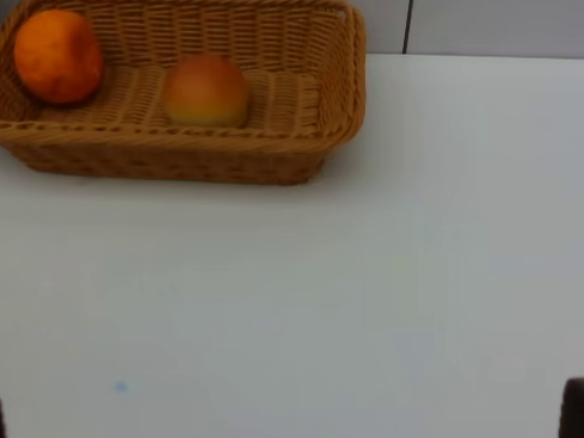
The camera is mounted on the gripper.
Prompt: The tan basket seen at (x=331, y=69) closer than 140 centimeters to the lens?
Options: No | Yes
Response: Yes

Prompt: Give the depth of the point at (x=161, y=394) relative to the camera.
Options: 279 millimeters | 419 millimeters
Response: 419 millimeters

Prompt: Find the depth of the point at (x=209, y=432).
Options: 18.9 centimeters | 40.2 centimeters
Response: 40.2 centimeters

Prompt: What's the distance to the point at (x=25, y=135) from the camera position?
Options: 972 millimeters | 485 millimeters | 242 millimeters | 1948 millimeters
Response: 485 millimeters

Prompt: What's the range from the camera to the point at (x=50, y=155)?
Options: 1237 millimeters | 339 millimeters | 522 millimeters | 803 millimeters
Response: 522 millimeters

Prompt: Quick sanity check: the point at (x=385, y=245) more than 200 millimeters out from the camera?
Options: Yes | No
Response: Yes

